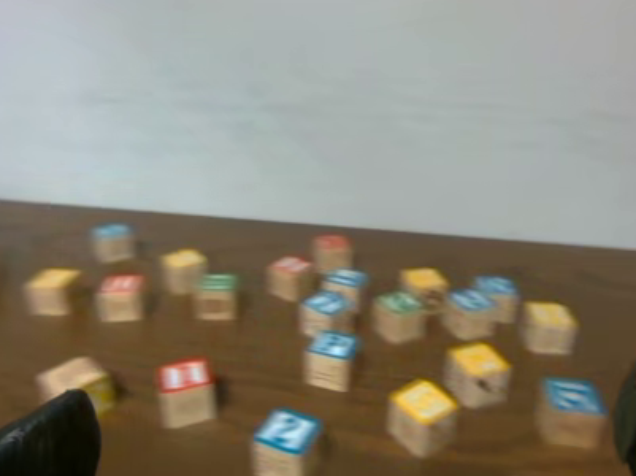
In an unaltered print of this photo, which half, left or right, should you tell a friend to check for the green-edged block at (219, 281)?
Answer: left
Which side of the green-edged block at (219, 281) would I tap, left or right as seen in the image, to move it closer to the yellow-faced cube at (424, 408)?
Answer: left
